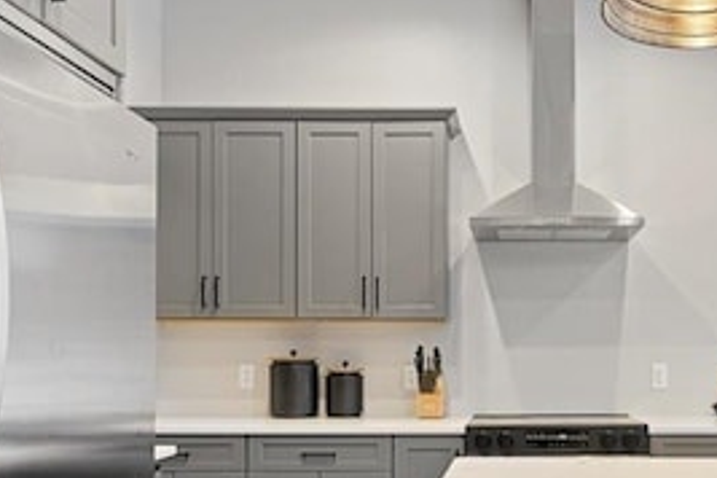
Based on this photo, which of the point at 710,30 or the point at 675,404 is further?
the point at 675,404

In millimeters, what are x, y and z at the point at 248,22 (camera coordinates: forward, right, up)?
(5113, -498, 1015)

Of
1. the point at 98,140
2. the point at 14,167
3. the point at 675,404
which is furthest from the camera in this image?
the point at 675,404

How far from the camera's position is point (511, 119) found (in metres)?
4.87

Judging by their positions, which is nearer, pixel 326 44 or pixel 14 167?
pixel 14 167

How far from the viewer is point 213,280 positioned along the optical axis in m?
4.64

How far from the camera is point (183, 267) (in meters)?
4.66

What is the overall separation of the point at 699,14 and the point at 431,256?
2.23 metres

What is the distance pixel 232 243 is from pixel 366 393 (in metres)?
0.92

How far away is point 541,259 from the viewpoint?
4751 mm

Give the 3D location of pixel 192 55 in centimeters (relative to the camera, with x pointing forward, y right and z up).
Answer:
(515, -77, 86)

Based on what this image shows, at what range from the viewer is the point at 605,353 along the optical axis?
467cm

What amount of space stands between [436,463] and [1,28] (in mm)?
2631

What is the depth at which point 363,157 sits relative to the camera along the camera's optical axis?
15.0 feet

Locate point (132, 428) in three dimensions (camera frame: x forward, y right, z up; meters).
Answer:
(2.57, -0.55, -0.47)

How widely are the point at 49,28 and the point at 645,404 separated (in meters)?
3.19

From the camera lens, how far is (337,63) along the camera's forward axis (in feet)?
16.5

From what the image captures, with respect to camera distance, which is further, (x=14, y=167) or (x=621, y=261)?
(x=621, y=261)

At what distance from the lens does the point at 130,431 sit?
255 cm

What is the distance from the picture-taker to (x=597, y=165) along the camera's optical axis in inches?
188

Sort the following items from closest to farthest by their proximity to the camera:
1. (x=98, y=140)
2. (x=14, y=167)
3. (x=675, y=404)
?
1. (x=14, y=167)
2. (x=98, y=140)
3. (x=675, y=404)

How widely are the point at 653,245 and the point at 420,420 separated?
4.55 feet

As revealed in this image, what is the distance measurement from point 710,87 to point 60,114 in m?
3.38
